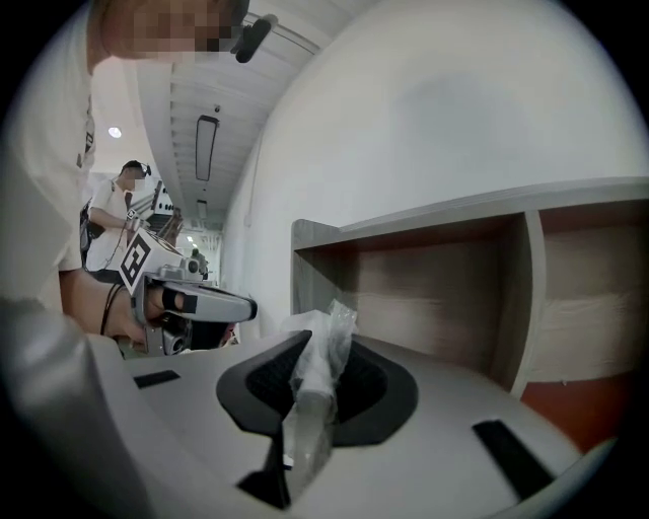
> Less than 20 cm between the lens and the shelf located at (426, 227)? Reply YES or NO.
YES
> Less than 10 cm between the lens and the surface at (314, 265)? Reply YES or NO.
NO
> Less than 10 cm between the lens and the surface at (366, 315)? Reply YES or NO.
NO
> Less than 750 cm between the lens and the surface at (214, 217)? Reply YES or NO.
YES
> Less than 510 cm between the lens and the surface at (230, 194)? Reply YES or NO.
YES
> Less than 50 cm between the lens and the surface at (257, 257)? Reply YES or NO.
NO
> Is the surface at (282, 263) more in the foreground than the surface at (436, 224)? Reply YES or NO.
NO
